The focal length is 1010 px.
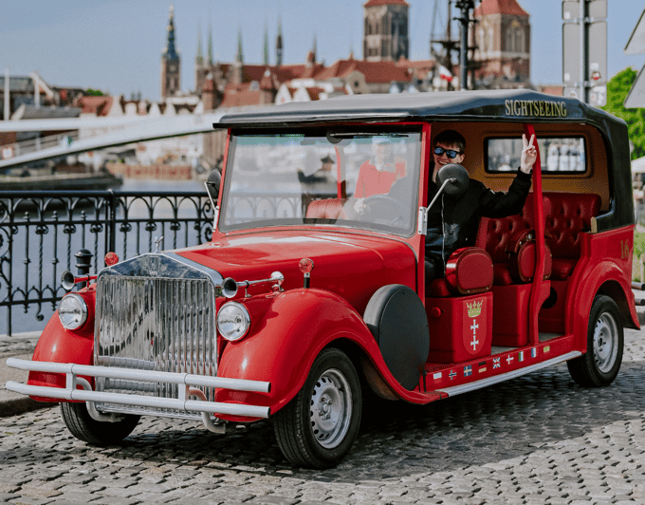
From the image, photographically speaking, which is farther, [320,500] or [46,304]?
[46,304]

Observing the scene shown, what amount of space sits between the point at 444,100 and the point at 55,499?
285 centimetres

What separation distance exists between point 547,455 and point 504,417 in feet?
2.98

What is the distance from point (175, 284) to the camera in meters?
4.63

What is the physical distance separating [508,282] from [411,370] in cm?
127

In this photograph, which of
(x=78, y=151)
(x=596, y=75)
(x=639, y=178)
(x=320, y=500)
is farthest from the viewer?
(x=639, y=178)

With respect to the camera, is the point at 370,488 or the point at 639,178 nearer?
the point at 370,488

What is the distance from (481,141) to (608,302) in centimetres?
148

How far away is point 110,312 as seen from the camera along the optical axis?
15.8ft

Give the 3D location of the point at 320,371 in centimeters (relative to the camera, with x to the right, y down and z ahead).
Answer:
(-1, 54, 462)

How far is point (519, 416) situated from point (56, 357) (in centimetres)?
275

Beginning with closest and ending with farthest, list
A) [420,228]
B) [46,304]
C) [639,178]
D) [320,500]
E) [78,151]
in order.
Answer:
[320,500] < [420,228] < [46,304] < [78,151] < [639,178]

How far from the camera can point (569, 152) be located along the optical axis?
24.4 ft

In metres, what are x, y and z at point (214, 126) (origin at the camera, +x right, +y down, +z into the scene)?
(-0.64, -0.75, 6.00)

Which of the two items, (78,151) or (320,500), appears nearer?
(320,500)

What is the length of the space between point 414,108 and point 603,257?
2.39m

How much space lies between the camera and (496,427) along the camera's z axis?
570 centimetres

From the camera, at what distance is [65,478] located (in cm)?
461

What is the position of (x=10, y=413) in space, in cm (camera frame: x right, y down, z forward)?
(-188, 97, 611)

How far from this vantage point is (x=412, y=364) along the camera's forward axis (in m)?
5.23

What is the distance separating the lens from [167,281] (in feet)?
15.3

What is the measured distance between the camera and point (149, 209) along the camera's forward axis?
420 inches

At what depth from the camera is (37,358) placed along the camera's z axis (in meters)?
4.92
